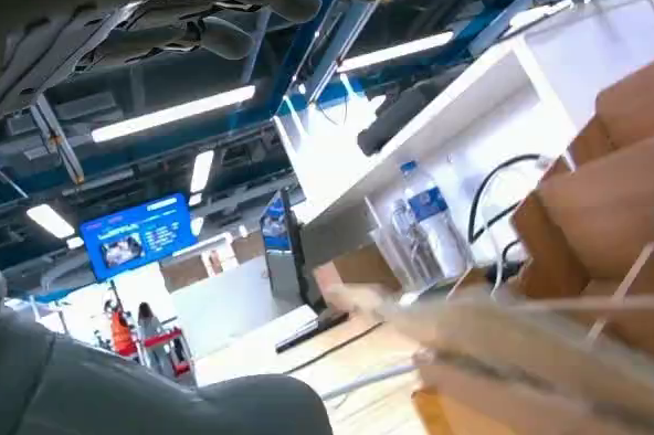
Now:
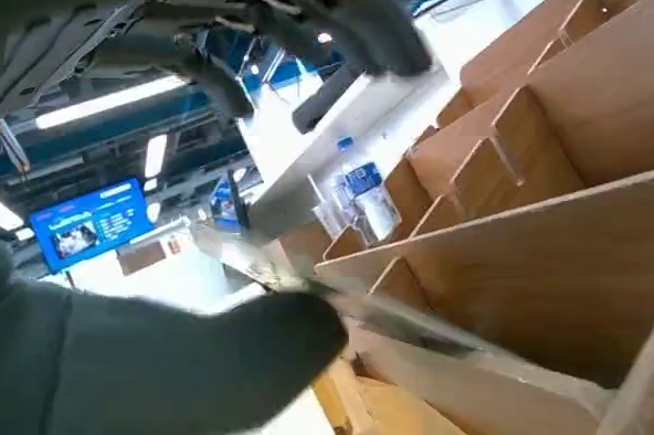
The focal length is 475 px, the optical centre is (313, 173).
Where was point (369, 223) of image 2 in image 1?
[431, 250]
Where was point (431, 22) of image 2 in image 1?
[523, 45]
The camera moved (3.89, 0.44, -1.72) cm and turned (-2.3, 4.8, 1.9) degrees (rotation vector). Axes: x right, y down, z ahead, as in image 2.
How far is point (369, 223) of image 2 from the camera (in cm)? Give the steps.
In image 1: (431, 250)
Lens distortion: small
Corrected for the turn = (431, 250) rotated by (2.3, -4.8, -1.9) degrees = (391, 226)
Parallax in x = 391 − 369 = 22 px
Pixels from centre = 391 − 313 = 78 px
Depth = (focal length × move right − pixels from centre × move ahead) ÷ parallax = (475 × 3.89 − 78 × (-1.72)) ÷ 22 = (1847.75 − (-134.16)) ÷ 22 = 1981.91 ÷ 22 = 90.1 cm
